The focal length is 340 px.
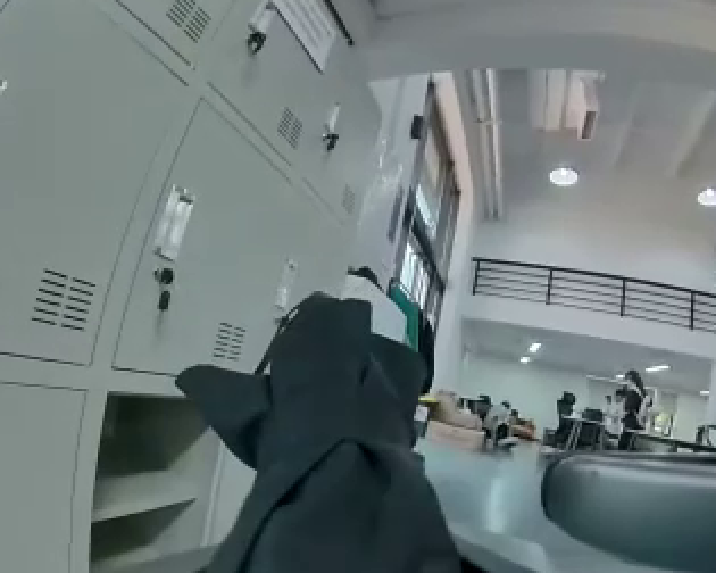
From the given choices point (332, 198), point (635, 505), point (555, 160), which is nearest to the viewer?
point (635, 505)

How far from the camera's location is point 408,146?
107.62 inches

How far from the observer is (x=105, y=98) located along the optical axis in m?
0.347

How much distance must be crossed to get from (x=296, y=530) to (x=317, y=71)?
34.71 inches

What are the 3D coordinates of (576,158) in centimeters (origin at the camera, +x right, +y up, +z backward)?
(355.8, 223.8, -518.5)

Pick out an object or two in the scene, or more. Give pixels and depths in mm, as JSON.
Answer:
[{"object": "umbrella", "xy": [328, 542], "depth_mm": 64}]

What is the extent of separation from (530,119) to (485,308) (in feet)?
10.509

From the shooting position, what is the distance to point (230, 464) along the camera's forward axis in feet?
1.825

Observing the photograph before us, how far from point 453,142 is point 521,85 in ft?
4.169

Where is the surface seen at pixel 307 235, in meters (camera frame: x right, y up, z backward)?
(-0.111, 0.117, -0.776)

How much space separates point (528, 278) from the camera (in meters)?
5.978

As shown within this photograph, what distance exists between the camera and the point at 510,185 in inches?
246.09

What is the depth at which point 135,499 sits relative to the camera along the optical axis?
43.7 centimetres

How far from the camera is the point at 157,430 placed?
64.8 centimetres

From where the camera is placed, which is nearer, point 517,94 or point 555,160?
point 517,94

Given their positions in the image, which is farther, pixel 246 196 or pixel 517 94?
pixel 517 94

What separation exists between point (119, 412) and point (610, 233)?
283.33 inches

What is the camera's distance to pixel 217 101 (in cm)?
50.9
